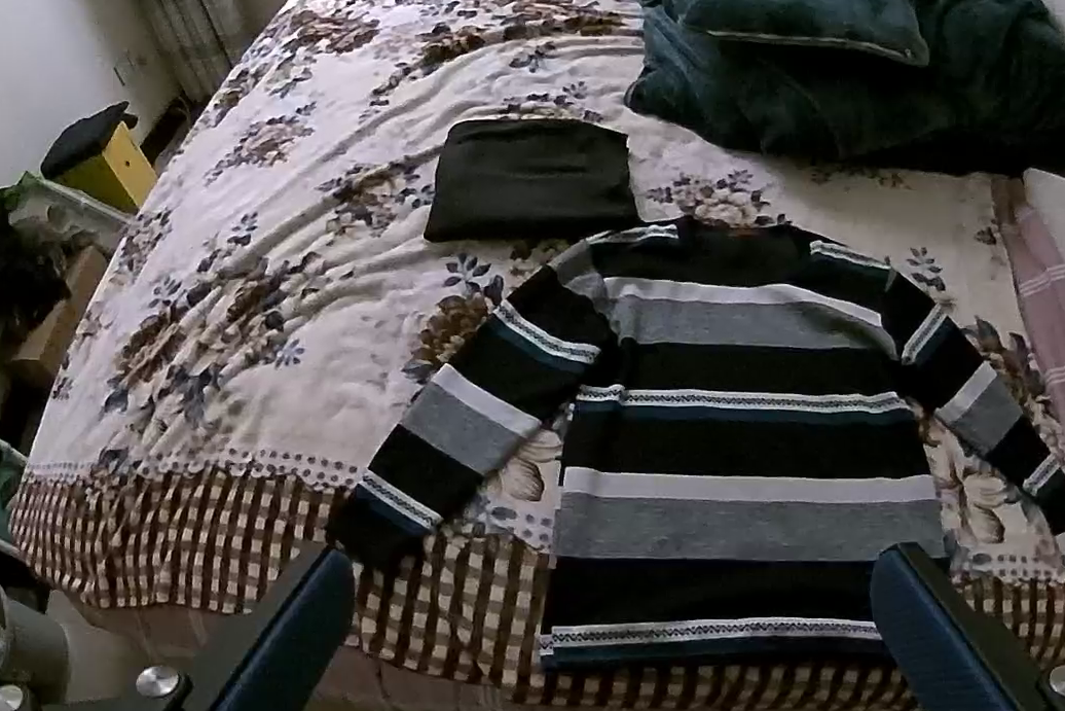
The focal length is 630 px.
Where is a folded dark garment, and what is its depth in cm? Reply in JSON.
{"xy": [534, 183], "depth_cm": 91.1}
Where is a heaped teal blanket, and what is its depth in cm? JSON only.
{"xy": [962, 94], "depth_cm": 86.6}
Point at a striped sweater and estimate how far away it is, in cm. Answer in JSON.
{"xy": [737, 446], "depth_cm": 71.0}
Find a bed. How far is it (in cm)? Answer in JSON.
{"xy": [212, 323], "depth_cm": 83.9}
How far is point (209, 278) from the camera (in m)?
0.893
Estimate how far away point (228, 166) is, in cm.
106.9
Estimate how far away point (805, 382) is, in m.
0.751
